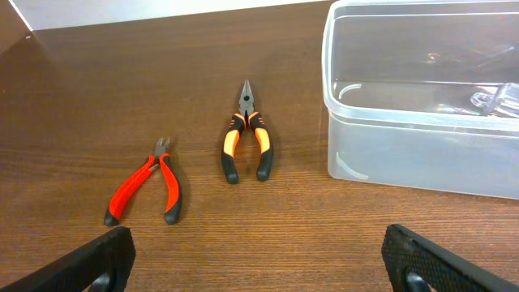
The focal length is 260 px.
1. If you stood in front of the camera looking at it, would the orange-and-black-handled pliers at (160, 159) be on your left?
No
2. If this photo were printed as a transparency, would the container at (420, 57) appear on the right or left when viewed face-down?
Left
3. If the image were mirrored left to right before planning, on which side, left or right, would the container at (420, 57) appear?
Left
